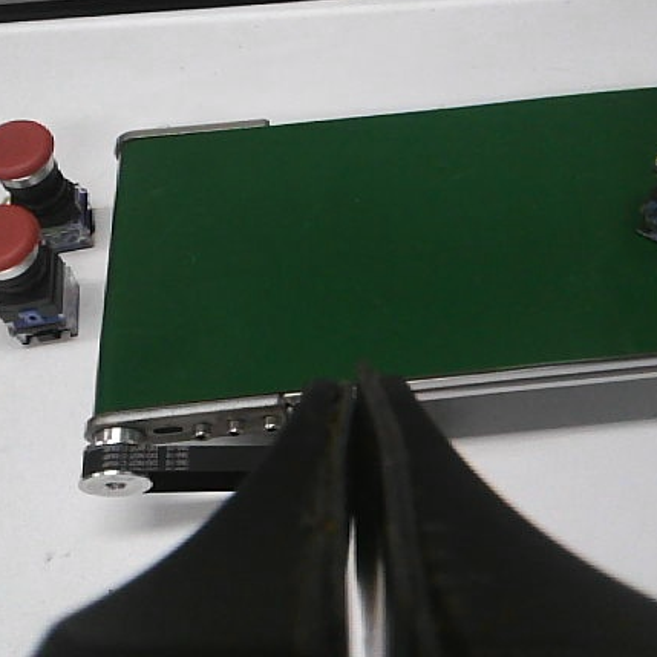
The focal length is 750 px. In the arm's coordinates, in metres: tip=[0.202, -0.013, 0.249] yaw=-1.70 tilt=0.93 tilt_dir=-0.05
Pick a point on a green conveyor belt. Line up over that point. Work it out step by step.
Green conveyor belt: at (460, 239)
Where the gripper would land: (385, 649)
Gap right in the image ≈ 0.038 m
Gap up in the image ≈ 0.160 m
Image right, in the arm's axes = (cos(yaw), sin(yaw)) = (cos(-1.70), sin(-1.70)) = (-0.129, -0.992)
Image up, in the arm's axes = (-sin(yaw), cos(yaw)) = (0.992, -0.129)
Move = gap right · image right + gap up · image up = 0.038 · (-0.129, -0.992) + 0.160 · (0.992, -0.129) = (0.154, -0.058) m
New position = tip + move = (0.202, -0.013) + (0.154, -0.058) = (0.356, -0.071) m
Distance to move = √(0.154² + (-0.058)²) = 0.165 m
Lined up before the move (within 0.02 m)? 0.165 ≥ 0.02, so no
